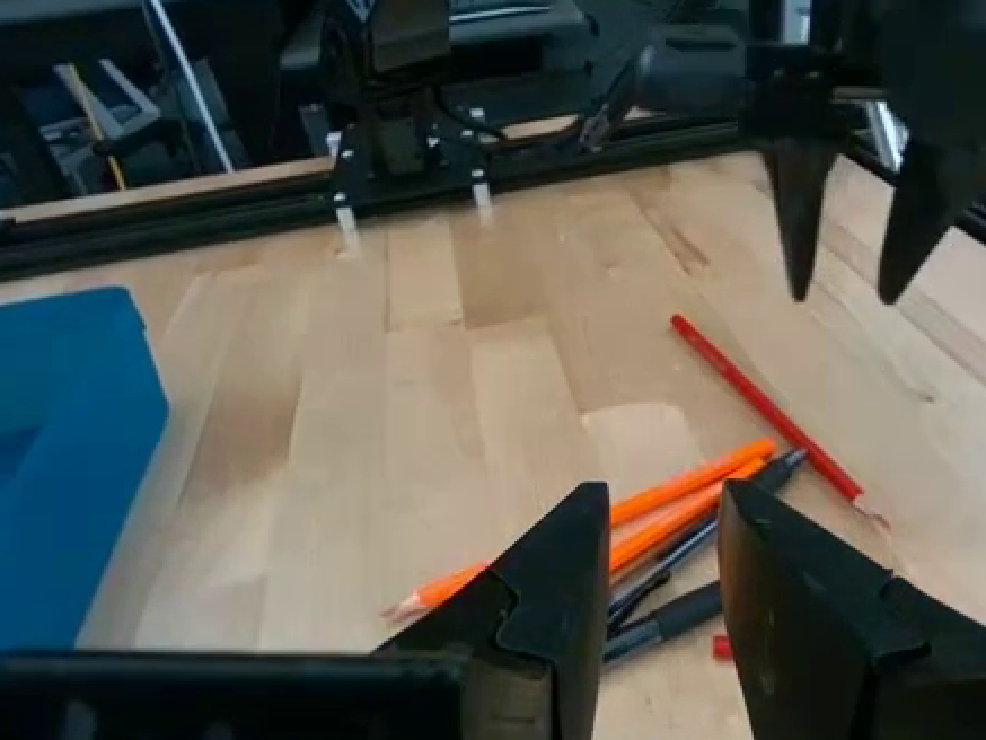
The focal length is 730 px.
If I add a logo on one half, which half makes it overlap the red pencil at (756, 398), right or left?
Right.
Which border of the frame, left or right, lies furthest from the orange pencil at (756, 450)?
Left.
